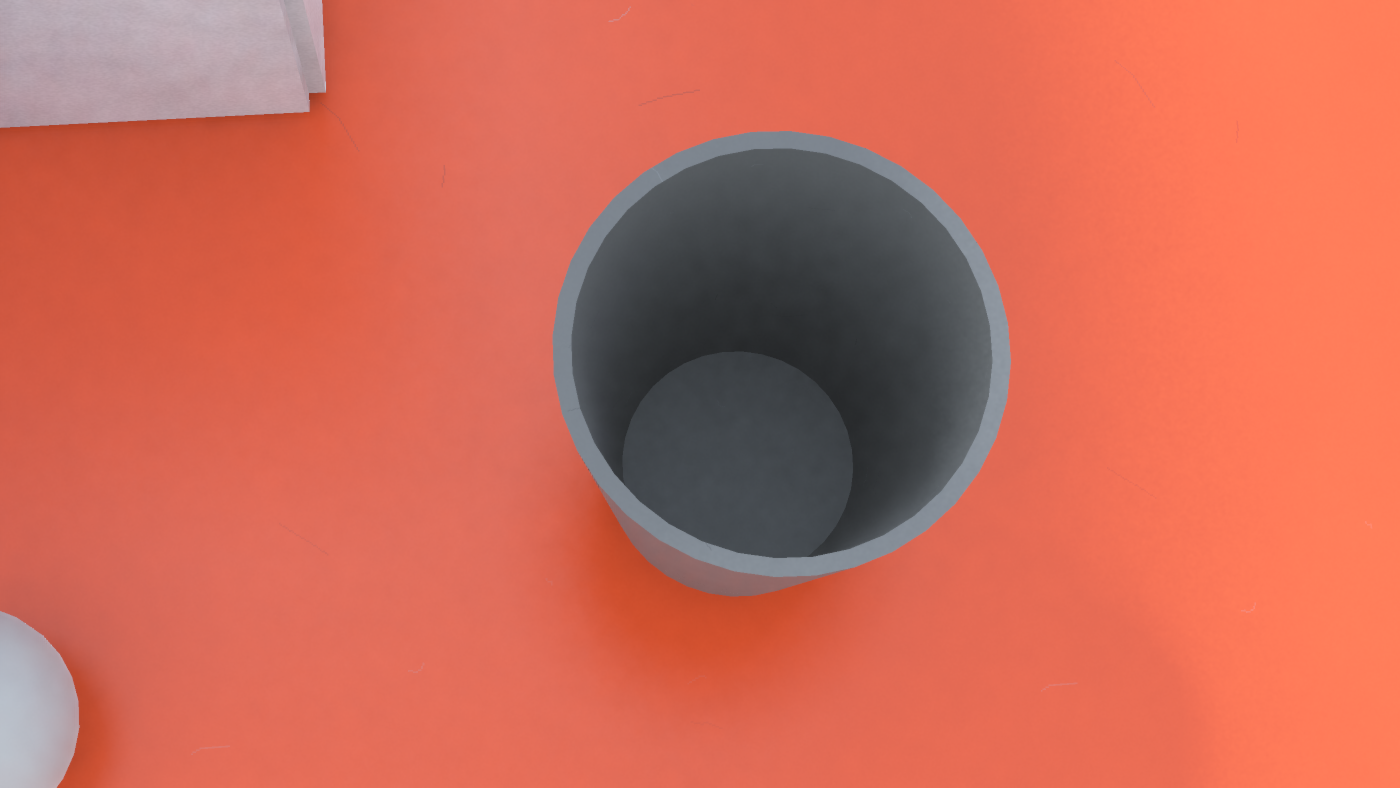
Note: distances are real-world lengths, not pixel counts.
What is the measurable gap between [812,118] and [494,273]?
7.3 cm

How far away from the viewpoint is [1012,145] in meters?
0.499

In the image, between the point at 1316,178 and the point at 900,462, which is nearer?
the point at 900,462

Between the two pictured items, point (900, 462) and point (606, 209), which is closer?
point (606, 209)

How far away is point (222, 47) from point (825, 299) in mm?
123

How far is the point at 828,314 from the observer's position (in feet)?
1.482

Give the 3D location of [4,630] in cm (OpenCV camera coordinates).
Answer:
(-12.4, 4.2, 43.1)

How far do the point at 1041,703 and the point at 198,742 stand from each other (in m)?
0.163

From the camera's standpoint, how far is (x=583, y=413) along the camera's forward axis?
38.9cm

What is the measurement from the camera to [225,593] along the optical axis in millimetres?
468

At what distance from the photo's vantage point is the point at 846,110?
0.499m

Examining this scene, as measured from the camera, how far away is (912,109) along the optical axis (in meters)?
0.500

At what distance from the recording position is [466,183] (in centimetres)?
49.0

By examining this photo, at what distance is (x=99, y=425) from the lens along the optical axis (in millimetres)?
474

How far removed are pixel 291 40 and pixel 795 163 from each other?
0.112m

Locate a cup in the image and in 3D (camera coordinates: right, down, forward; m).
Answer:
(779, 360), at (0.016, -0.007, 0.481)

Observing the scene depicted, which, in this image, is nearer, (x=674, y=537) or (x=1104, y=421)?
(x=674, y=537)

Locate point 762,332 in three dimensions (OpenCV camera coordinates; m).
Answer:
(0.012, -0.012, 0.471)
